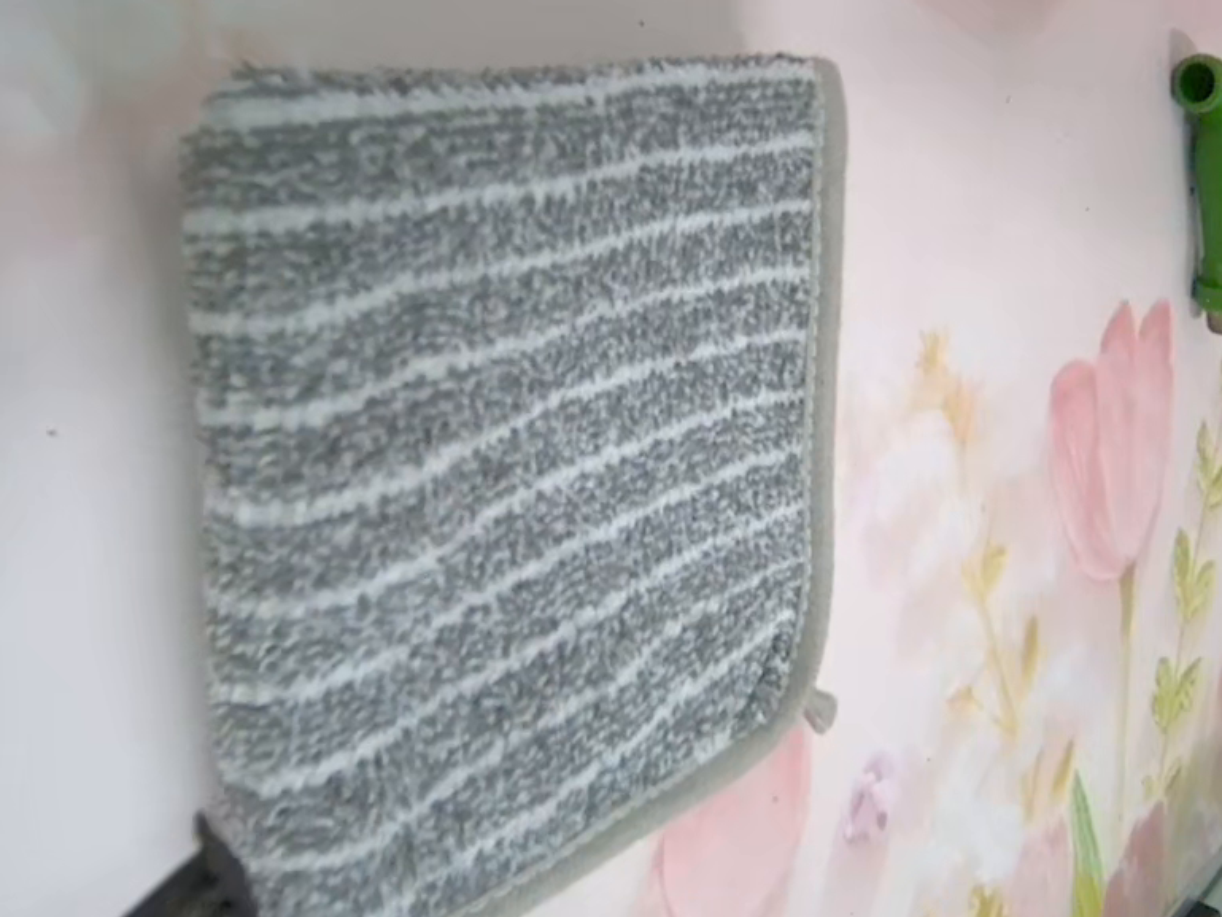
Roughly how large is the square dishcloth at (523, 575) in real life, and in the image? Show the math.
Physical size ≈ 13.0 cm
Edges: (509, 72), (533, 900)
Size in the image = √((533 − 509)² + (900 − 72)²) = 828 px
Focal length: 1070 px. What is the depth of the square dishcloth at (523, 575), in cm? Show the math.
Depth = focal length × physical size ÷ size in the image = 1070 × 13.0 ÷ 828 = 16.8 cm
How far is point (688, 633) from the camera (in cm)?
21.1
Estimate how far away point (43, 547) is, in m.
0.144
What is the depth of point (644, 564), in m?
0.200
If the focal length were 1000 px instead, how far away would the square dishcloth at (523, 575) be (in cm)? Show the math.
Depth = focal length × physical size ÷ size in the image = 1000 × 13.0 ÷ 828 = 15.7 cm
